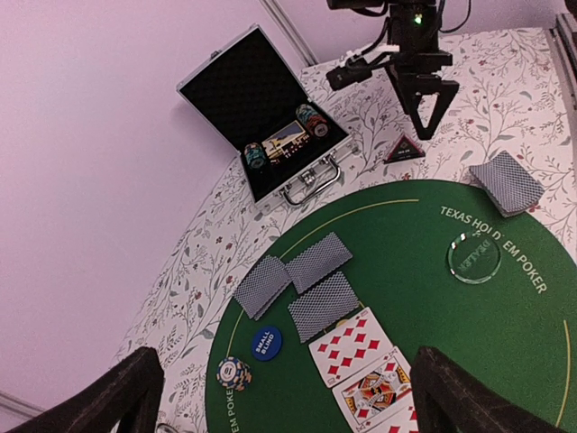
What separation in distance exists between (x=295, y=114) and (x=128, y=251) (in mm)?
462

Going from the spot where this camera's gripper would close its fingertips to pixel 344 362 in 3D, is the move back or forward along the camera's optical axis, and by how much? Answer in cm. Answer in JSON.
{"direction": "forward", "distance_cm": 20.8}

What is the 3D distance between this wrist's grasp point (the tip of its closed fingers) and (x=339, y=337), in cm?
25.4

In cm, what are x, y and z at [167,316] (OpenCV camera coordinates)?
(-22.6, 19.8, 53.4)

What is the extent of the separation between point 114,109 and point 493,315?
0.693 metres

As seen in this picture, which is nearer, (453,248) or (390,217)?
(453,248)

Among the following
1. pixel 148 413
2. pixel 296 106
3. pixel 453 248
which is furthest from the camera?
pixel 296 106

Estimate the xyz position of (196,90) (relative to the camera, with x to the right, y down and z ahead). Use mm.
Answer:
(-174, -238, 554)

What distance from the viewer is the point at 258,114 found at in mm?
631

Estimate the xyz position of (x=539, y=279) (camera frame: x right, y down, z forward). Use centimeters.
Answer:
(25.3, 6.7, 23.0)

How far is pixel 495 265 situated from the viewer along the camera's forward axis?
10.48 inches

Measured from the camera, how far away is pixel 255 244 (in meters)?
0.513

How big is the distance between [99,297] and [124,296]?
5.8 centimetres

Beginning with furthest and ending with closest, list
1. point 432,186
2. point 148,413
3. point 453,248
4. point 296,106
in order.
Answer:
point 296,106 > point 432,186 > point 453,248 > point 148,413

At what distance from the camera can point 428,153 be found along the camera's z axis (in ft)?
1.354

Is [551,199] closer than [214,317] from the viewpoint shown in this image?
Yes

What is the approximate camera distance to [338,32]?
0.780 m

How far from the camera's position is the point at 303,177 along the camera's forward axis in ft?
1.667

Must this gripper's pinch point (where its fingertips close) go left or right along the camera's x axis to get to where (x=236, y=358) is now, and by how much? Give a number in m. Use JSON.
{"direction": "left", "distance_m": 0.068}

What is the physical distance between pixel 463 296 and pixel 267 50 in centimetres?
53.4

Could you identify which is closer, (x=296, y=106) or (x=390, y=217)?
(x=390, y=217)

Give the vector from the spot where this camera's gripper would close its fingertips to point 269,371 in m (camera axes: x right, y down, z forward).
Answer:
(-0.021, 0.146, 0.255)

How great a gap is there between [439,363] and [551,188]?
0.338m

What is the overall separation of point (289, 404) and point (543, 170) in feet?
1.361

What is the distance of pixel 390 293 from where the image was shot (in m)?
0.325

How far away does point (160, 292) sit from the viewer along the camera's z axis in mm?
591

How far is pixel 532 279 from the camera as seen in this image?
235mm
